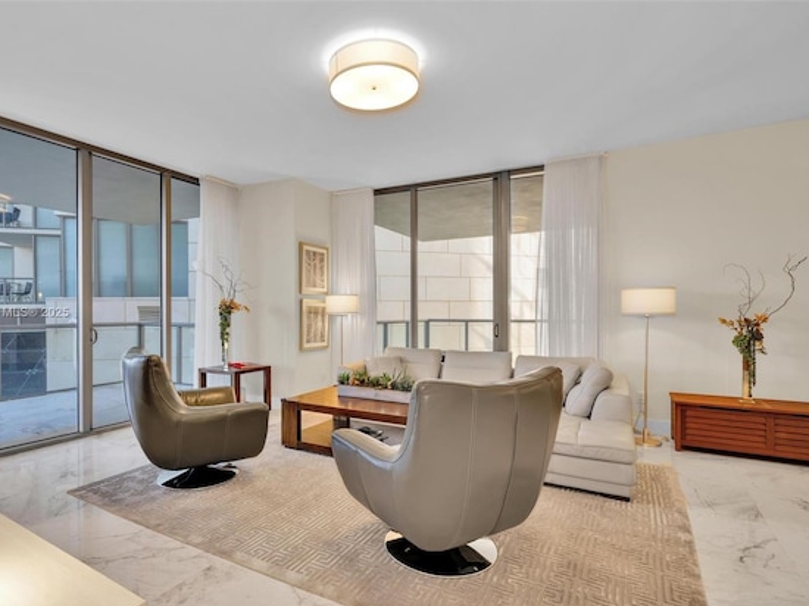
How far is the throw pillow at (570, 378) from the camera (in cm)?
408.2
